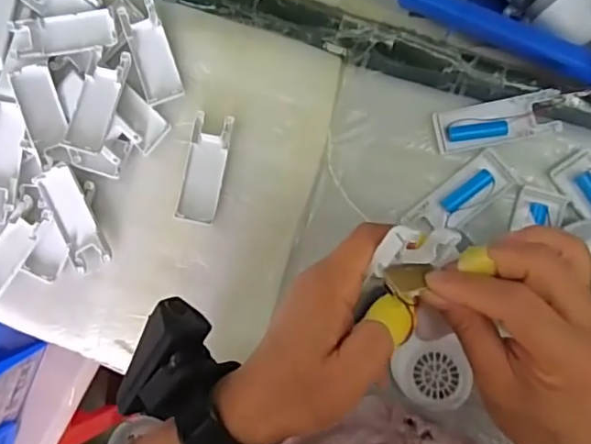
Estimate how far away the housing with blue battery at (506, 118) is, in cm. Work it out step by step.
Edge pixels: (433, 125), (563, 98)
True span ≈ 12.1 cm
Span in pixels = sqrt((563 - 433)^2 + (125 - 98)^2) = 133 px
Focal length ≈ 560 px
Depth = focal length * true span / span in pixels = 560 * 12.1 / 133 = 50.9 cm
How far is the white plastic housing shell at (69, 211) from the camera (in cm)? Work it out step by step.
Edge pixels: (50, 169), (95, 269)
True span ≈ 10.6 cm
Span in pixels = sqrt((95 - 50)^2 + (269 - 169)^2) = 110 px
Depth = focal length * true span / span in pixels = 560 * 10.6 / 110 = 54.0 cm
